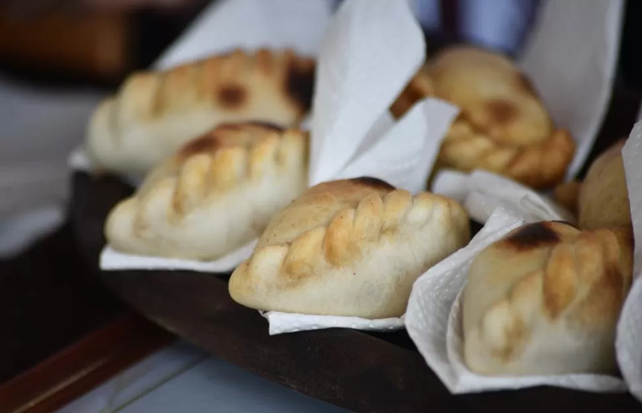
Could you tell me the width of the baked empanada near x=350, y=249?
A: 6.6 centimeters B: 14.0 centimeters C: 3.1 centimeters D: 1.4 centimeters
A
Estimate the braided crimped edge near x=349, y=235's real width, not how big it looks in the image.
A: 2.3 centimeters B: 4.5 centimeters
A
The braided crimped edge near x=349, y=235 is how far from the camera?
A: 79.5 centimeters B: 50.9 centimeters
B
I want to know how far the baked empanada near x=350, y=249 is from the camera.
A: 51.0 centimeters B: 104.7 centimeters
A
